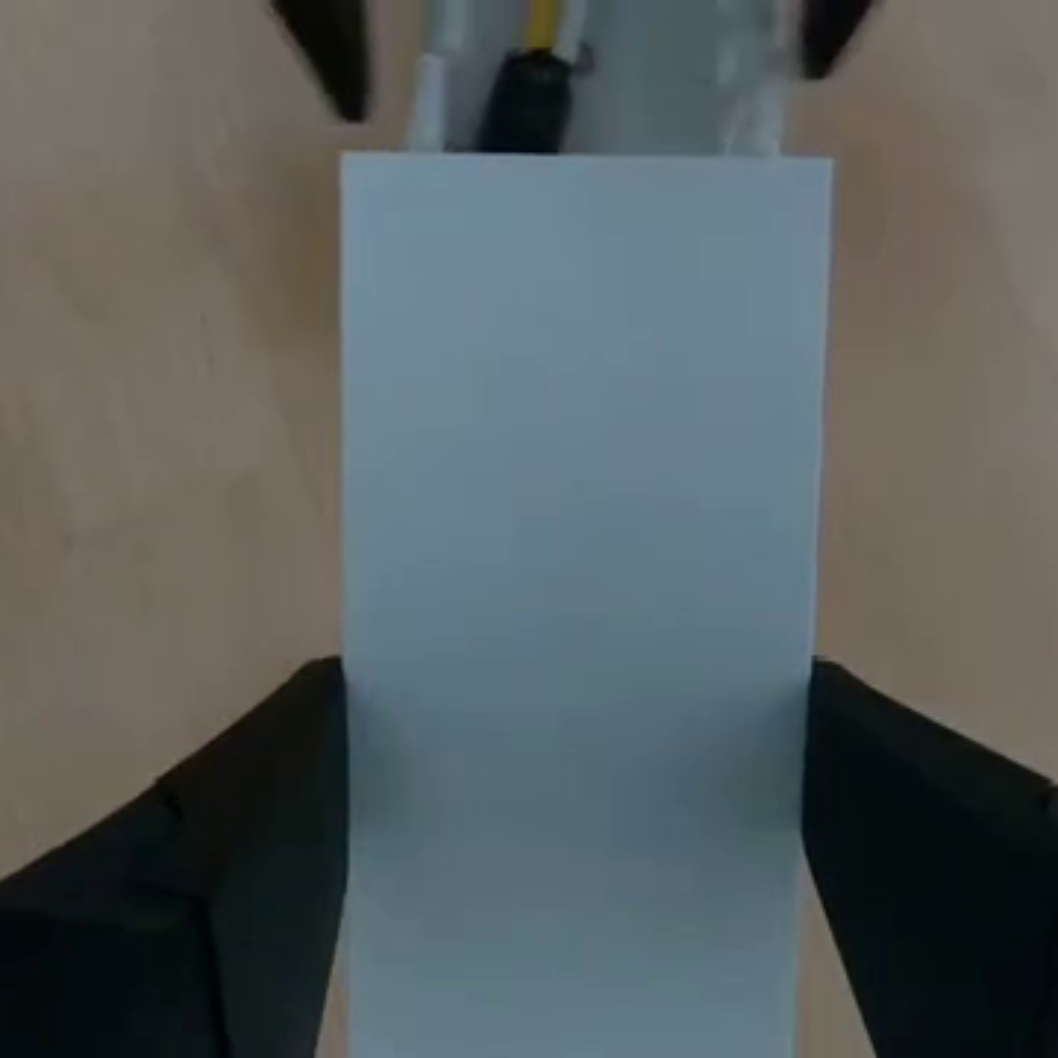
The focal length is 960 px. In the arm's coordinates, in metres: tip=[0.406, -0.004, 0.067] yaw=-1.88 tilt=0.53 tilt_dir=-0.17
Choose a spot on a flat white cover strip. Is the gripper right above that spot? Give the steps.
Flat white cover strip: at (586, 504)
Spot straight below the gripper: (562, 696)
Error right in the image ≈ 0.002 m
Error up in the image ≈ 0.019 m
Image right, in the arm's axes = (cos(yaw), sin(yaw)) = (cos(-1.88), sin(-1.88)) = (-0.304, -0.953)
Image up, in the arm's axes = (-sin(yaw), cos(yaw)) = (0.953, -0.304)
Move = error right * image right + error up * image up = 0.002 * (-0.304, -0.953) + 0.019 * (0.953, -0.304) = (0.017, -0.008) m
Goal = tip + move = (0.406, -0.004) + (0.017, -0.008) = (0.423, -0.012) m
Length of the move = sqrt(0.017^2 + (-0.008)^2) = 0.019 m
Lined up (within 0.02 m)? 0.019 < 0.02, so yes
